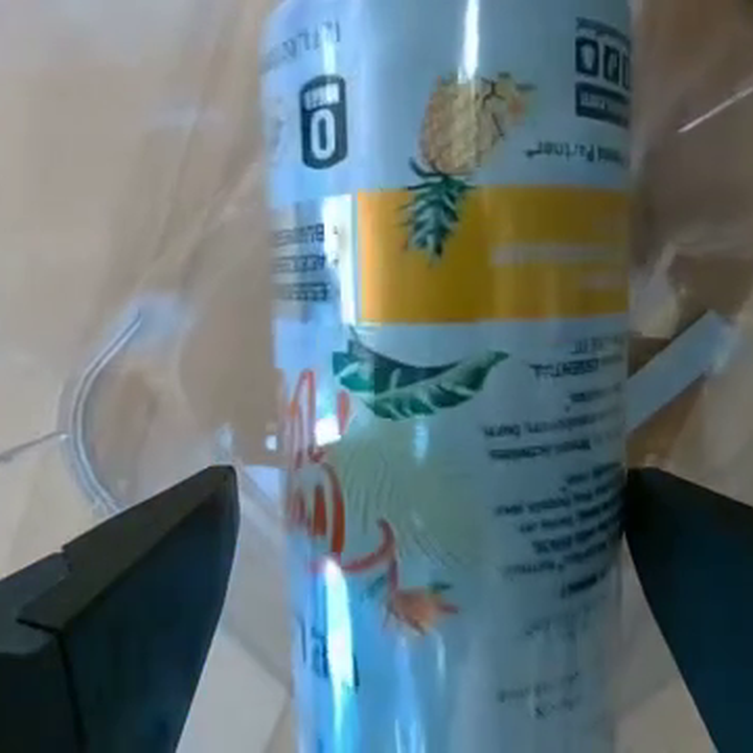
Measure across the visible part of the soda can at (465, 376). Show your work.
True size ≈ 4.9 cm
Opposite edges: (277, 376), (628, 376)
Apparent size = 628 − 277 = 351 px
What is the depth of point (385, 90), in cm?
7.9
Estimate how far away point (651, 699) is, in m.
0.15
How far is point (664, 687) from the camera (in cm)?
15.3
